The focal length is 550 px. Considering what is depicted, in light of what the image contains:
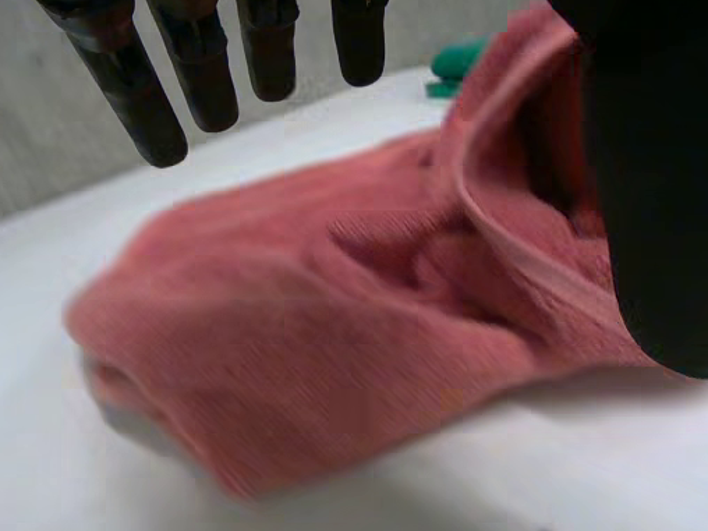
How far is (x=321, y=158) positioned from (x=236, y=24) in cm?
33.1

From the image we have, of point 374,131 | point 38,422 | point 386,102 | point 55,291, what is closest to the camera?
point 38,422

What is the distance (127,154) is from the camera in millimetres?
712

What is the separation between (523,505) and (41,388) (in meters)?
0.249

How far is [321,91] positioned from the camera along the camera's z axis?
34.58 inches

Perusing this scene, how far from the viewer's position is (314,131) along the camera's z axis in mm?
676

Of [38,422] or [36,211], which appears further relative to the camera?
[36,211]

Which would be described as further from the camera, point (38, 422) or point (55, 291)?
point (55, 291)

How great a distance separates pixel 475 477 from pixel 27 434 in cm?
20.8

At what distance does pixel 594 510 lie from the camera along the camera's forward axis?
0.177m

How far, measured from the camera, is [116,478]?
0.224 meters

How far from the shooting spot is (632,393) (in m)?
0.217

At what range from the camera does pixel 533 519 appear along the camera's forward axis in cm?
17.9

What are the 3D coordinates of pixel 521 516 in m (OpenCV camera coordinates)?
(0.057, 0.085, 0.180)

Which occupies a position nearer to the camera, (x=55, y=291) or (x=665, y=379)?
(x=665, y=379)

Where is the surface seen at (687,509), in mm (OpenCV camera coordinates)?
(109, 80, 171)

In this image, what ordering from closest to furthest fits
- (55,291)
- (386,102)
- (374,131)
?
(55,291) < (374,131) < (386,102)

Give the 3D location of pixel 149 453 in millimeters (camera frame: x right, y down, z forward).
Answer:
(-87, 81, 234)

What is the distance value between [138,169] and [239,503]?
0.610 meters

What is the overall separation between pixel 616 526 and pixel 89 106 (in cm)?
70.2

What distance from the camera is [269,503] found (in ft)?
0.662

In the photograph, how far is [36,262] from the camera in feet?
1.530

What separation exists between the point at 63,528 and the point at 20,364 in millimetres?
144
